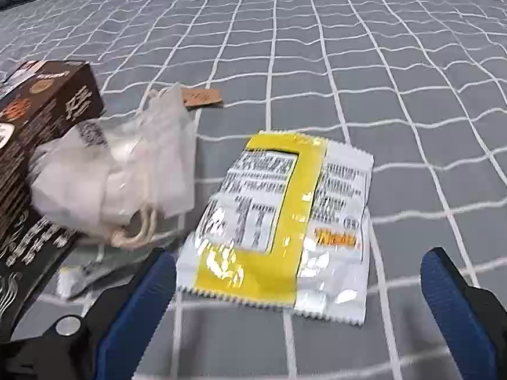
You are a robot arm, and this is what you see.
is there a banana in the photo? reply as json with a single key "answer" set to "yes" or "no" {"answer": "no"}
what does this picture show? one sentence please a shiny yellow and white packet lies on a grey cloth with a white grid pattern, next to a small whitish drawstring pouch and a dark brown box, with gripper fingers at the bottom edge.
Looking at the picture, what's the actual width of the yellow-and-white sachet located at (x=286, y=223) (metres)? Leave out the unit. 0.080
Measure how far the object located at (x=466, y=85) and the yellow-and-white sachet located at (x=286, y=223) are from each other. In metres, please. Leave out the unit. 0.204
